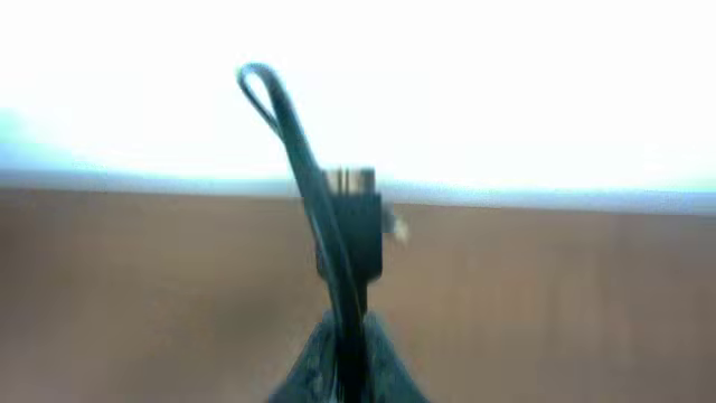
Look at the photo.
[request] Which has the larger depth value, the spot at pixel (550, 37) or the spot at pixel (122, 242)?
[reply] Probably the spot at pixel (122, 242).
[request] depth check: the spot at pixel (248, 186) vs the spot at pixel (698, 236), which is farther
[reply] The spot at pixel (248, 186) is farther.
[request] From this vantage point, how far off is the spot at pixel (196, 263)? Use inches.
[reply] Somewhere near 17.7 inches.
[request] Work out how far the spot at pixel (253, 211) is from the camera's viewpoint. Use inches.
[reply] I'd estimate 18.5 inches.
